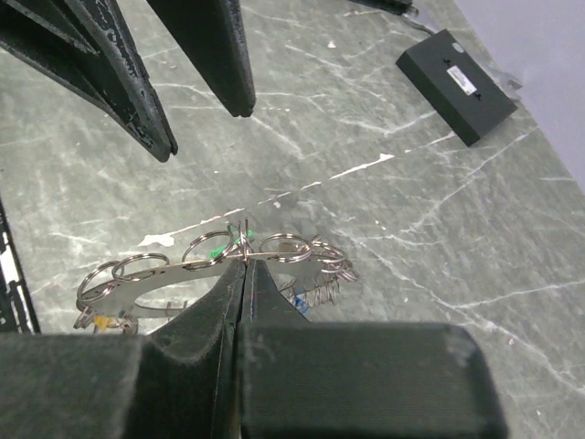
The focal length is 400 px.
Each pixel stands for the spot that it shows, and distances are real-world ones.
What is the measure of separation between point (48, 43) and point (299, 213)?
331mm

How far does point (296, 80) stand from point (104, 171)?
0.26m

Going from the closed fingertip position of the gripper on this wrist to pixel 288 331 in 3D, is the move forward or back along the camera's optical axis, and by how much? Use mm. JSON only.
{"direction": "back", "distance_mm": 114}

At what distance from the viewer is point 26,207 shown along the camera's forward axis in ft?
1.17

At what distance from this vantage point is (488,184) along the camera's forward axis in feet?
1.81

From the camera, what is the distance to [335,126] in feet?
1.65

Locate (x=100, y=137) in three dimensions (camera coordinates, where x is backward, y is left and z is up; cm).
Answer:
(-40.3, 20.3, 8.6)

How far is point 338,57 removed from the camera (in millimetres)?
547

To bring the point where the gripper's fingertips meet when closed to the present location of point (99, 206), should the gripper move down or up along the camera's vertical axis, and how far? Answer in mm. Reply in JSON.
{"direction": "up", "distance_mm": 31}

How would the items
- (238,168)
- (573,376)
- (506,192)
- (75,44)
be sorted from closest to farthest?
(75,44), (238,168), (573,376), (506,192)

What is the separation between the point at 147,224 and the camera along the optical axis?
15.30 inches

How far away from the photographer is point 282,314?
3.51 inches

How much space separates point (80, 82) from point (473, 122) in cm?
52.9

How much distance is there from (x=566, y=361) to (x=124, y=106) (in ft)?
1.86

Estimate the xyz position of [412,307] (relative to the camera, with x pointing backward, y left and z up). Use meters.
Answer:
(-0.451, -0.133, -0.098)

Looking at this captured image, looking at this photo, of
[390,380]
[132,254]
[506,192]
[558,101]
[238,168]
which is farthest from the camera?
[558,101]

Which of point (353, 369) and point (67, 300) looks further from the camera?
point (67, 300)

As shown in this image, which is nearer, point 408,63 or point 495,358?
point 495,358

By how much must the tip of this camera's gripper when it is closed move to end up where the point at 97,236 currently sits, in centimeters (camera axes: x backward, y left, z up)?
(-22.1, 17.2, 0.2)

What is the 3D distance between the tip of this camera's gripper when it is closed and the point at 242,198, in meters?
0.29

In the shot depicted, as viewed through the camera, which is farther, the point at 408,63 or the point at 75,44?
the point at 408,63

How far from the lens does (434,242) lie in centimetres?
49.1

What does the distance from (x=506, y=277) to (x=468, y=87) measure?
0.27 metres

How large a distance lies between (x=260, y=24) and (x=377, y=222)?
0.30 m

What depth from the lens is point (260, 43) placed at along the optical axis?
0.51m

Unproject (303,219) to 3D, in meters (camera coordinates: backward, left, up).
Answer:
(-0.445, -0.011, 0.000)

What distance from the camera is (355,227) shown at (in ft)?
1.52
